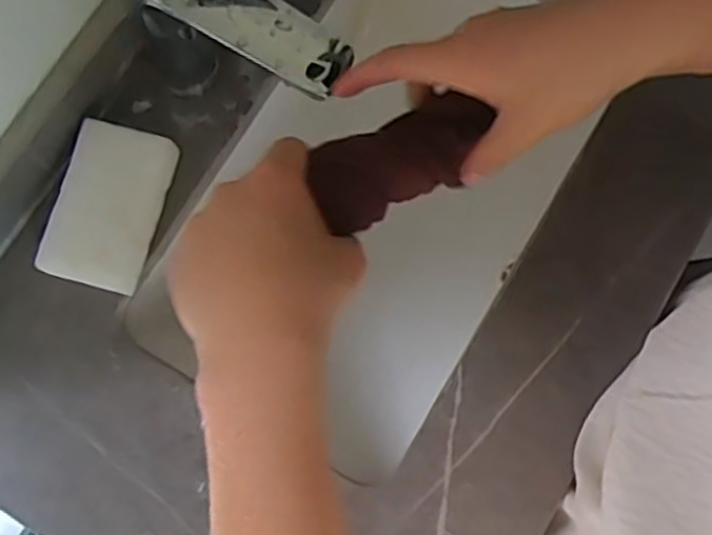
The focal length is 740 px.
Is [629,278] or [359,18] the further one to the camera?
[359,18]

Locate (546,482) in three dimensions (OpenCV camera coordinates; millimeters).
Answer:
(116, 131, 450)

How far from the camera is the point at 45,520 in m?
0.444

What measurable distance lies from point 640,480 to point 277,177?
0.189 metres

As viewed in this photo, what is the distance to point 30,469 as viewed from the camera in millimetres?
446

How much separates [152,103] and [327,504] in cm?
34.2

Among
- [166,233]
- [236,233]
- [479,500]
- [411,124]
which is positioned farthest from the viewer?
[166,233]

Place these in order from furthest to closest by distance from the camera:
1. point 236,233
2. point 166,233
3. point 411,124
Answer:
point 166,233 → point 411,124 → point 236,233

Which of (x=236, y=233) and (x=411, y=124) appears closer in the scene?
(x=236, y=233)

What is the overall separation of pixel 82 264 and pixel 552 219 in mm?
304

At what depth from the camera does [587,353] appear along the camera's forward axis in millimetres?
462

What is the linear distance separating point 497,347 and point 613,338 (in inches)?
2.86

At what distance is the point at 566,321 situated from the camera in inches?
18.47

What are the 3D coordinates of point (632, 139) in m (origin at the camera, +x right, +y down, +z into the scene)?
(0.181, -0.084, 0.482)

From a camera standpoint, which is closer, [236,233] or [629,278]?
[236,233]

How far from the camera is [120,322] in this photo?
471 mm

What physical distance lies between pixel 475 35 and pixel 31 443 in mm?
349

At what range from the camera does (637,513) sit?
27.9 cm

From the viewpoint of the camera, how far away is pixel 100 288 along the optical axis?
468 mm

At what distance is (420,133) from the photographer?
0.363 metres

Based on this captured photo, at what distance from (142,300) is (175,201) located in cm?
7.0

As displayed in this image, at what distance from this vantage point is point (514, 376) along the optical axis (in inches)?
18.20

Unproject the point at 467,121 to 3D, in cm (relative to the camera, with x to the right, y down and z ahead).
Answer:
(5.4, -7.1, 36.1)
